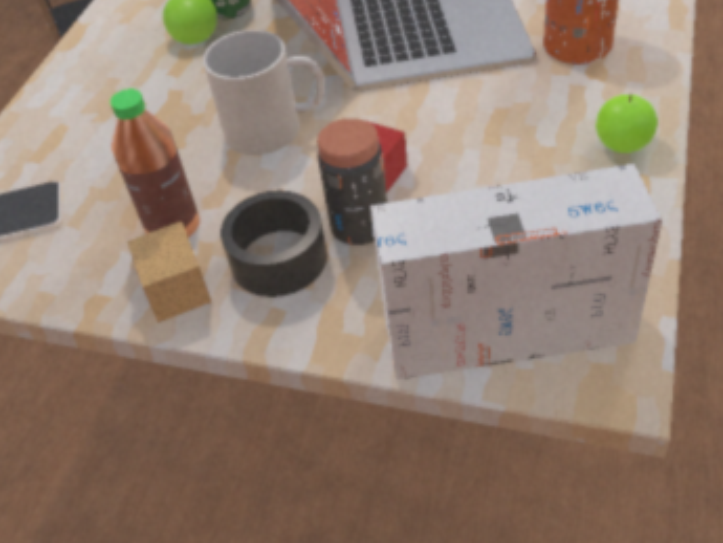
Between the point at (x=436, y=7) and the box seen at (x=168, y=271), the one more in the foreground is the box seen at (x=168, y=271).
For the point at (x=162, y=240) versus the point at (x=235, y=432), closer to the camera is the point at (x=162, y=240).
The estimated depth of the point at (x=263, y=279) from the camera is 82.2 cm.
In this image, the depth of the point at (x=154, y=288) is roughly 80.0 cm.
Along the camera's viewing axis, the point at (x=307, y=265) is 82.6 cm out.
The distance from the camera to the point at (x=531, y=279) is 68.5 cm.
The Euclidean distance from the point at (x=154, y=288) to the point at (x=436, y=7) measures 55.0 cm.
In the real scene, the box seen at (x=168, y=271) and the point at (x=263, y=279) are separated by 8.7 cm, point to point.
